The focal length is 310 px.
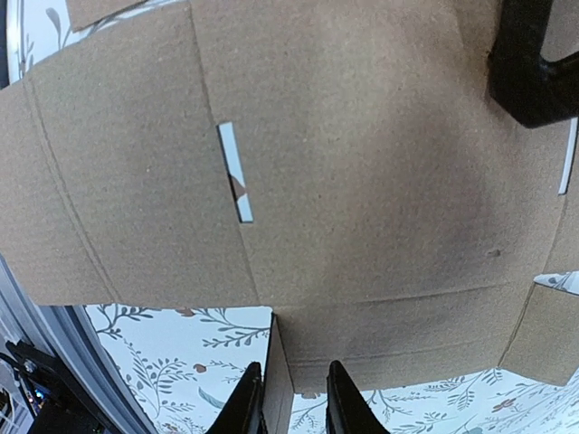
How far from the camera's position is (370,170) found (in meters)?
0.080

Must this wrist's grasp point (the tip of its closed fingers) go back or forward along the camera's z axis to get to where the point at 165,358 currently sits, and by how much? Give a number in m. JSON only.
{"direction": "forward", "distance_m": 0.044}

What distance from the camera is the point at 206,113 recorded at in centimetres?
7.6

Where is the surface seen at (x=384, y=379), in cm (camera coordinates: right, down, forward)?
(4.4, 7.8, 12.9)

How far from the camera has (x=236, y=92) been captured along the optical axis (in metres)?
0.073

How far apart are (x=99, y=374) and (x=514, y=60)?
271 millimetres

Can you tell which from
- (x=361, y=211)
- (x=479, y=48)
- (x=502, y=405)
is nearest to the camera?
(x=479, y=48)

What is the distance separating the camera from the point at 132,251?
3.97 inches

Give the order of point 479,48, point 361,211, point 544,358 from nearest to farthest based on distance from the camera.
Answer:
point 479,48 → point 361,211 → point 544,358

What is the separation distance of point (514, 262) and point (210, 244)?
107mm

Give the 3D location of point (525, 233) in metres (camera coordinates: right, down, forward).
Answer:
(0.080, 0.006, 0.085)

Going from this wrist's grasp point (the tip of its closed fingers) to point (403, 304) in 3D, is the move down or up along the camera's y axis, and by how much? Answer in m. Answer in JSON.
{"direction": "up", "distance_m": 0.021}

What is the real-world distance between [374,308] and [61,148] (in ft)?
0.403

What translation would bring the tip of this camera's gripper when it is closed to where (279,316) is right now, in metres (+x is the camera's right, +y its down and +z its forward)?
(-0.006, -0.016, 0.017)

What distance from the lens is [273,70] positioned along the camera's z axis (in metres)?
0.069

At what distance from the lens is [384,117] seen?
0.238 ft

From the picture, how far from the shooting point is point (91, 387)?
0.182 metres

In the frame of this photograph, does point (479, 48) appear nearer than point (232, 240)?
Yes

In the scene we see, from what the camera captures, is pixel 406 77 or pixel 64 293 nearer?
pixel 406 77

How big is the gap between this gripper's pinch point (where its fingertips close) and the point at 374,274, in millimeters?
43

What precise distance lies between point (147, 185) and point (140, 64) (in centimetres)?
3.6

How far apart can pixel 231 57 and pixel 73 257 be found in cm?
10.2

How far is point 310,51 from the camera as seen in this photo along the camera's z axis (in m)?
0.067

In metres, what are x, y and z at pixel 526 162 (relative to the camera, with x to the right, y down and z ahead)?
(0.070, -0.016, 0.073)

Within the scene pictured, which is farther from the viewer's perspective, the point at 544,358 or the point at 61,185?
the point at 544,358

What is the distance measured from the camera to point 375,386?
5.22 inches

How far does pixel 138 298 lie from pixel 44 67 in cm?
9.5
